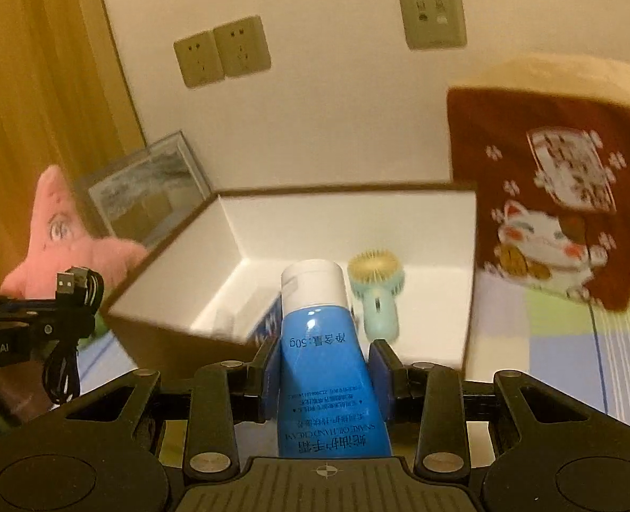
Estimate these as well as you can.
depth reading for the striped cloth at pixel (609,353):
30.5 cm
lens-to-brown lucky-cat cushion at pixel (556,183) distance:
32.9 cm
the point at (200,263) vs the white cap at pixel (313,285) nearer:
the white cap at pixel (313,285)
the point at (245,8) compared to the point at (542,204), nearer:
the point at (542,204)
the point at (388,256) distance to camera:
46.3 cm
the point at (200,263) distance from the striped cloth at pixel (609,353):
49.1 cm
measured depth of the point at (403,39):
48.5 cm
